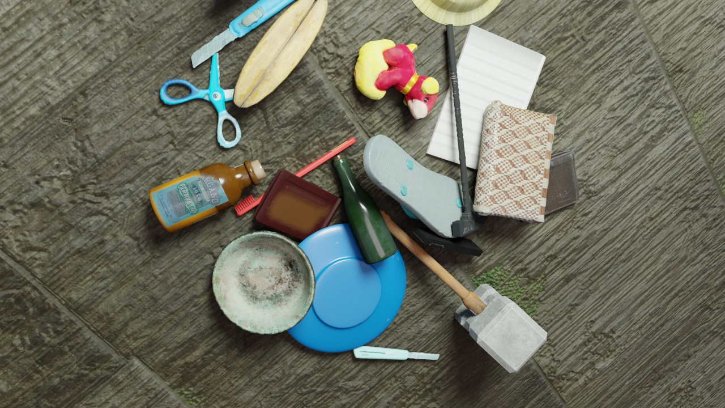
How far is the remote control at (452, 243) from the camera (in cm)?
84.6
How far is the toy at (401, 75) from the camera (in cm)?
77.8
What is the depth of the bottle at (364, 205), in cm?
80.6
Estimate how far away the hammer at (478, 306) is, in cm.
85.0
